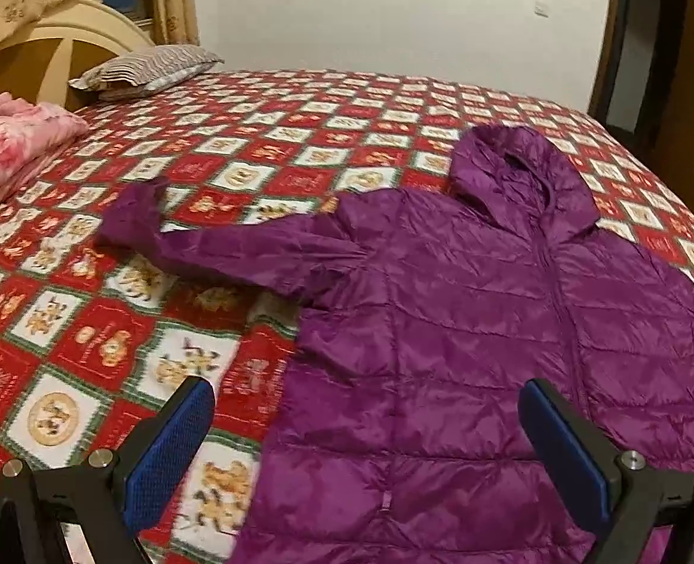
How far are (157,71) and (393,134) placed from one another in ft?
3.33

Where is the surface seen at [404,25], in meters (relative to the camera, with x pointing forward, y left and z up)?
(1.741, -0.317, 1.488)

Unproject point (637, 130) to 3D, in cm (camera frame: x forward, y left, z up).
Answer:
(294.1, -328.2, 171.4)

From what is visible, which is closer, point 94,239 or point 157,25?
point 94,239

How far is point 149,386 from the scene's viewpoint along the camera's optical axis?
25.7cm

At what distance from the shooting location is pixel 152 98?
101.9cm

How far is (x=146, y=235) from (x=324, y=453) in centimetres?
27.5

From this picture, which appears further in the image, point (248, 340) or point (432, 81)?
point (432, 81)

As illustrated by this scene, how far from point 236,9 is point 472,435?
2467 mm

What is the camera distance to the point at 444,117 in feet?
2.58

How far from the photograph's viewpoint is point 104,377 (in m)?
0.25

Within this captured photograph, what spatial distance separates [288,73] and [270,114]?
621 millimetres

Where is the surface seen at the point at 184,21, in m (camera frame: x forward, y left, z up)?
(1.425, 0.870, 1.346)

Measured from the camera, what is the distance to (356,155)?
0.59m

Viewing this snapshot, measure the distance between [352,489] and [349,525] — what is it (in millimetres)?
23

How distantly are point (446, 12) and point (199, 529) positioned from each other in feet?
7.71

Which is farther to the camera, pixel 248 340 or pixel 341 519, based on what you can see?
pixel 248 340

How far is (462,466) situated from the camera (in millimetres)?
203

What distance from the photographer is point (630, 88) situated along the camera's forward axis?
2.76 metres

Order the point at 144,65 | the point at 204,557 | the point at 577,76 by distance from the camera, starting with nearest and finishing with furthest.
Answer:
the point at 204,557
the point at 144,65
the point at 577,76

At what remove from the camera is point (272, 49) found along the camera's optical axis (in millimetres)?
1921

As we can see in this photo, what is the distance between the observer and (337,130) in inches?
27.34

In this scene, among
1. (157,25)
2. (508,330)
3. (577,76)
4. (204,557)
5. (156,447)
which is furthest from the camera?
(577,76)
